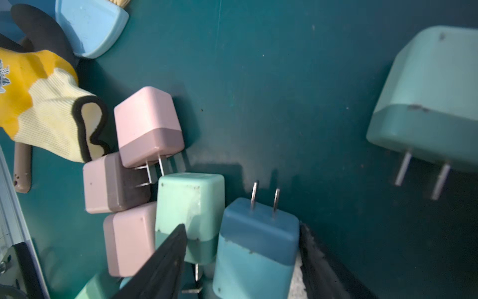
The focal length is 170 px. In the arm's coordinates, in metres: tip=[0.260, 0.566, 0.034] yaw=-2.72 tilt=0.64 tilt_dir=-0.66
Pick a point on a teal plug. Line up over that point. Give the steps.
Teal plug: at (256, 248)
Going straight down, the gripper lands at: (247, 239)
Error right in the picture ≈ 0.008 m
Error up in the picture ≈ 0.001 m
Picture right, in the arm's axes = (cos(yaw), sin(yaw)) = (cos(-2.72), sin(-2.72)) = (-0.912, -0.409)
Picture up, in the arm's axes = (-sin(yaw), cos(yaw)) = (0.409, -0.912)
Move = error right * picture right + error up * picture up = 0.008 * (-0.912, -0.409) + 0.001 * (0.409, -0.912) = (-0.007, -0.004) m
New position = tip + move = (0.260, 0.566) + (-0.007, -0.004) = (0.253, 0.562) m
Length of the move = sqrt((-0.007)^2 + (-0.004)^2) = 0.008 m
Already lined up (within 0.02 m)? 0.008 < 0.02, so yes
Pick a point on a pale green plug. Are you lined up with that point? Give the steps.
Pale green plug: at (189, 204)
Going straight down, the gripper lands at: (247, 239)
Error right in the picture ≈ -0.033 m
Error up in the picture ≈ 0.016 m
Picture right, in the arm's axes = (cos(yaw), sin(yaw)) = (cos(-2.72), sin(-2.72)) = (-0.912, -0.409)
Picture up, in the arm's axes = (-sin(yaw), cos(yaw)) = (0.409, -0.912)
Move = error right * picture right + error up * picture up = -0.033 * (-0.912, -0.409) + 0.016 * (0.409, -0.912) = (0.037, -0.001) m
New position = tip + move = (0.260, 0.566) + (0.037, -0.001) = (0.297, 0.565) m
Length of the move = sqrt(0.037^2 + (-0.001)^2) = 0.037 m
Lined up (within 0.02 m)? 0.037 >= 0.02, so no
